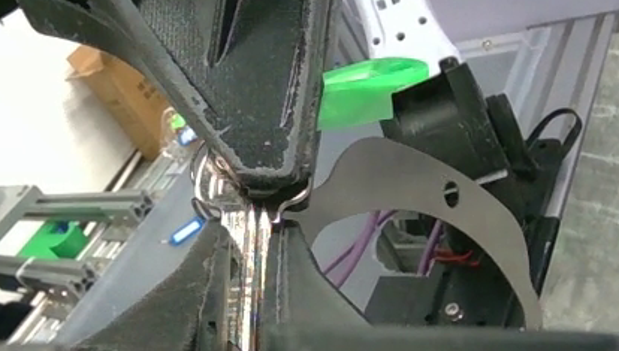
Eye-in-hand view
> What's the distance from my viewpoint to the surface at 82,256?
82.1 cm
> i need the depth for the surface at 57,169
264.1 cm
> Report the depth value at the surface at 338,256.
57.9 cm
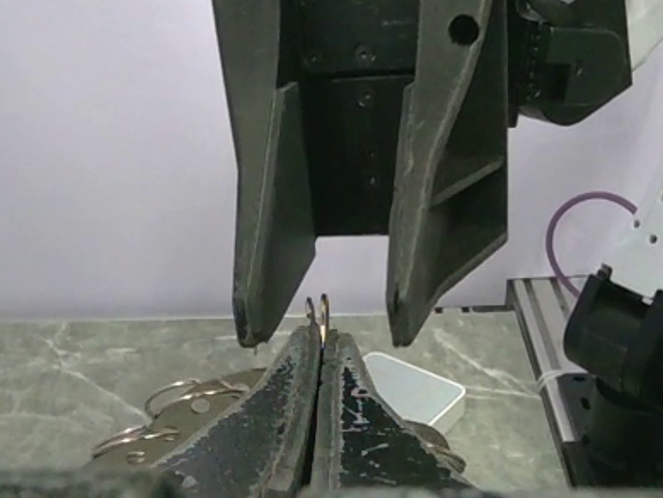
> What's the distance from my viewpoint to the surface at 411,471?
7.7 cm
> i need the depth for the surface at 283,92
18.7 cm
> Report the depth value at the surface at 259,150.
18.1 cm
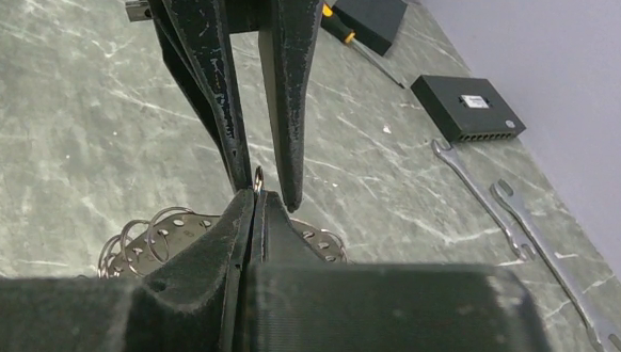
> What's the distance from my viewpoint to the surface at 26,260?
28.2 cm
> i need the depth for the surface at 347,232
43.2 cm
> Report the depth value at the surface at 424,204.
51.0 cm
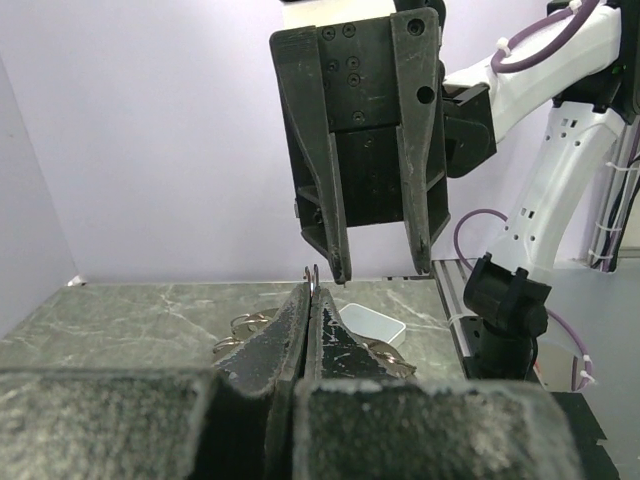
> What's the distance from my viewpoint to the surface at 50,454?
3.1 cm
> i need the depth for the surface at 607,324
61.4 cm
> Report the depth value at the surface at 565,76.
37.9 cm
